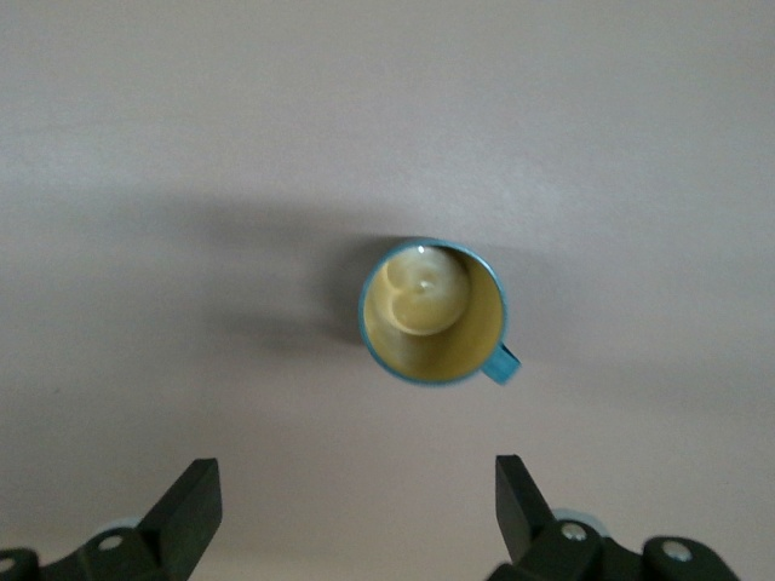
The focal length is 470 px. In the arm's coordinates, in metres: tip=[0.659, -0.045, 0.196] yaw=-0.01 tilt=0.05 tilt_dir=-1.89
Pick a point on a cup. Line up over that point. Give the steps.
Cup: pixel (431, 305)
Where the gripper would land: (377, 330)
Error right in the image ≈ 0.041 m
Error up in the image ≈ 0.018 m
Image right, in the arm's axes = (cos(yaw), sin(yaw)) = (cos(-0.01), sin(-0.01)) = (1.000, -0.010)
Image up, in the arm's axes = (-sin(yaw), cos(yaw)) = (0.010, 1.000)
Move = error right × image right + error up × image up = 0.041 × (1.000, -0.010) + 0.018 × (0.010, 1.000) = (0.041, 0.018) m
New position = tip + move = (0.659, -0.045) + (0.041, 0.018) = (0.700, -0.027) m
Length of the move = √(0.041² + 0.018²) = 0.045 m
Lined up already (within 0.02 m)? 0.045 ≥ 0.02, so no
